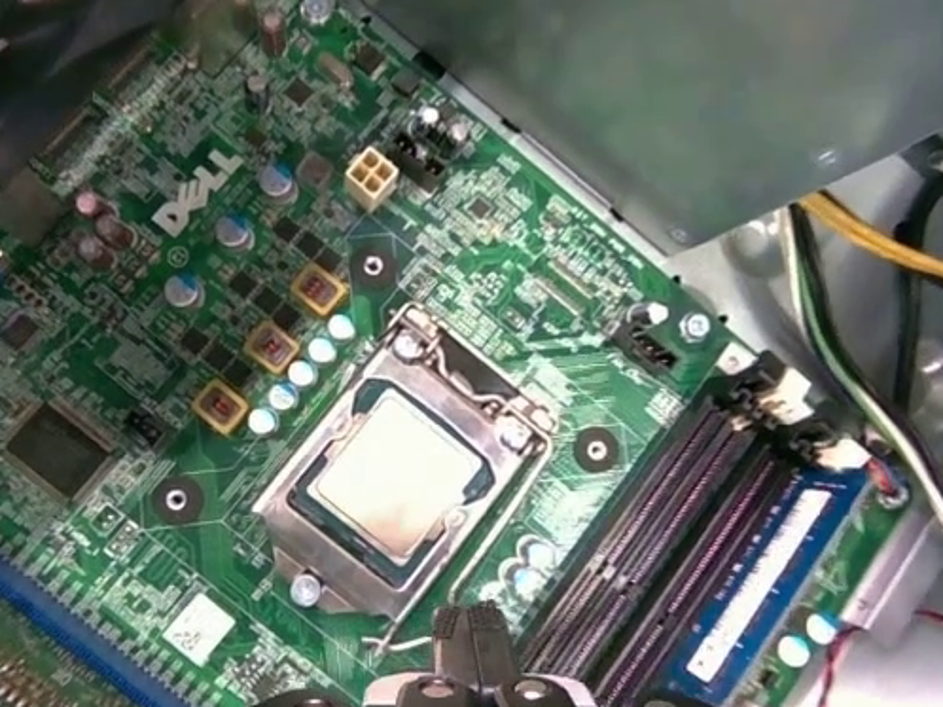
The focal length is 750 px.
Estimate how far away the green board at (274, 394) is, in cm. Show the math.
Real span ≈ 16.0 cm
Edges: (93, 626), (485, 124)
Apparent span = sqrt((485 - 93)^2 + (626 - 124)^2) = 637 px
Distance from the camera = focal length * real span / apparent span = 750 * 16.0 / 637 = 18.8 cm
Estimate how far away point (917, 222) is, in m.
0.226
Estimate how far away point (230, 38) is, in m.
0.188
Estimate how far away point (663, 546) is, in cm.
19.0
